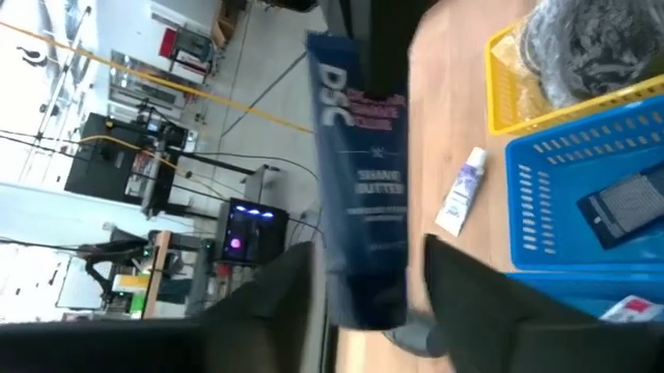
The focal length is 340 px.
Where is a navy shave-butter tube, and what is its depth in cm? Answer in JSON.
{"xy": [360, 123], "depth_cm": 11.5}
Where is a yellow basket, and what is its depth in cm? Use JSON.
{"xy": [503, 81], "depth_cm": 33.6}
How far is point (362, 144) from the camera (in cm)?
11.4
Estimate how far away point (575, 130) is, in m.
0.259
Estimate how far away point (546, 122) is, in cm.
27.8
